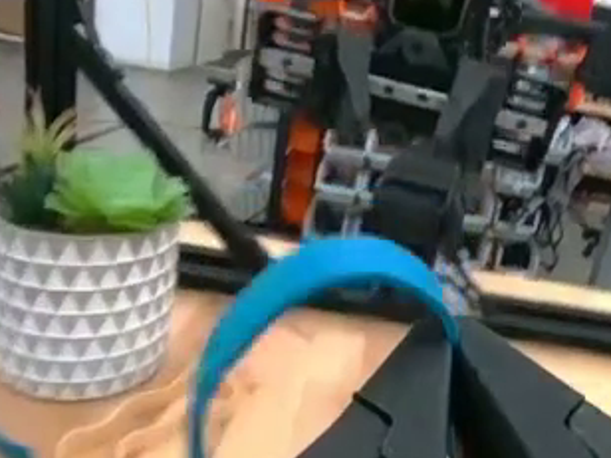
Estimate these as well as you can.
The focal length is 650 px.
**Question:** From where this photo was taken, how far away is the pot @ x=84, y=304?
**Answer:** approximately 17.6 inches

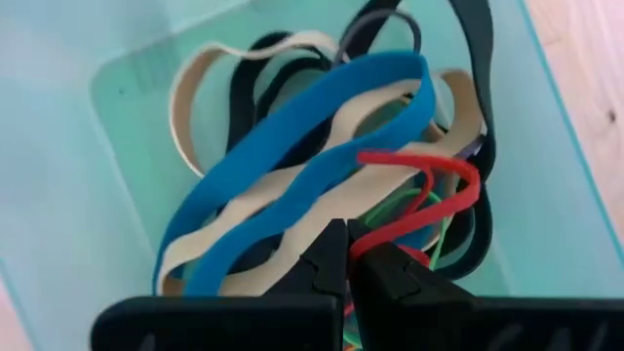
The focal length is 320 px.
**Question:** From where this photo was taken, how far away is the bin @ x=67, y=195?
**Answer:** approximately 6.5 inches

